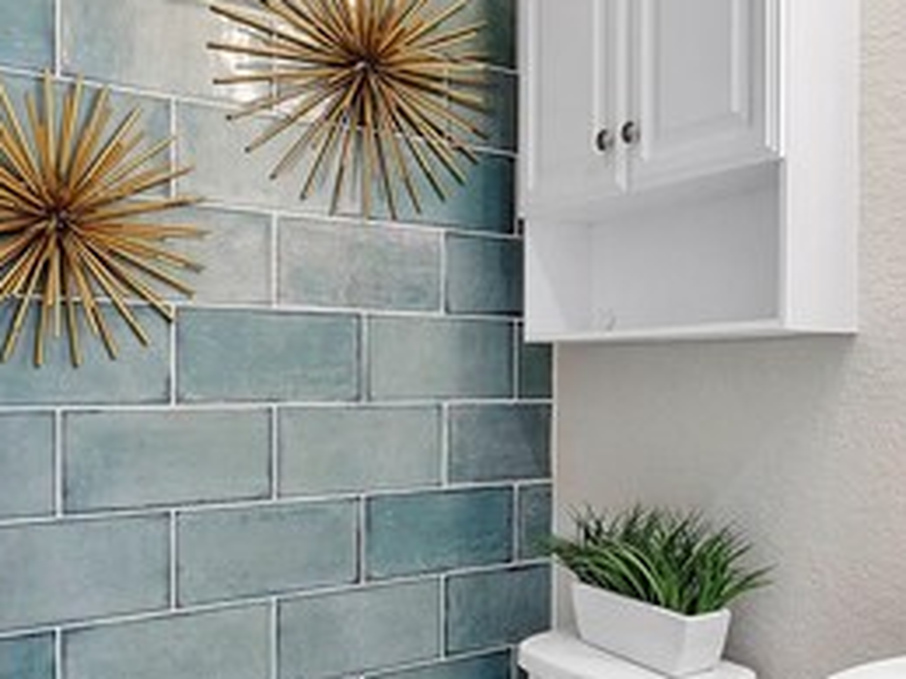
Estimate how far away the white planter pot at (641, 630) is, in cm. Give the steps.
Opposite edges: (572, 617), (726, 645)
Physical span ≈ 22.5 cm
Span in pixels = √((726 - 572)² + (645 - 617)²) = 157 px
Focal length ≈ 1040 px
Distance from the camera = focal length × physical span / span in pixels = 1040 × 22.5 / 157 = 149.0 cm
